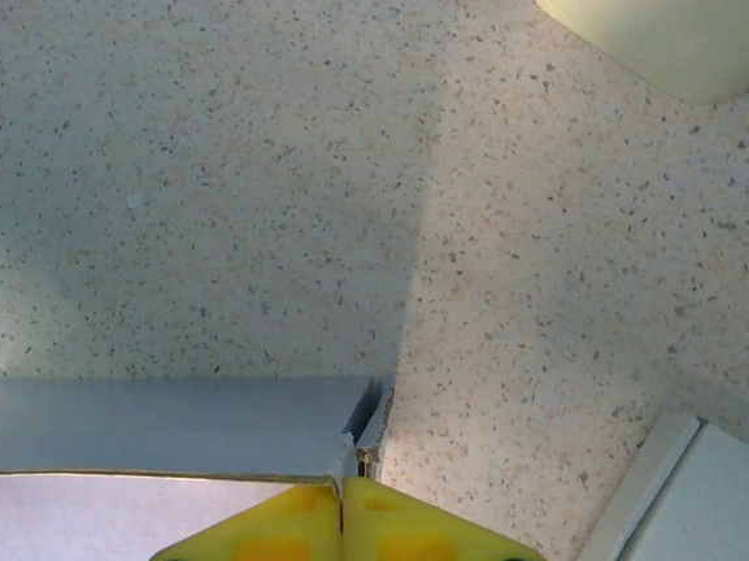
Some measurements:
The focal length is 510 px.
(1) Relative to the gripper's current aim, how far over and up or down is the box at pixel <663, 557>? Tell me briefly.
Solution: I'd say 0.116 metres right and 0.085 metres down.
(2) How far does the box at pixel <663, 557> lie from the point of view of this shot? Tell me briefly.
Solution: 0.180 metres from the camera.
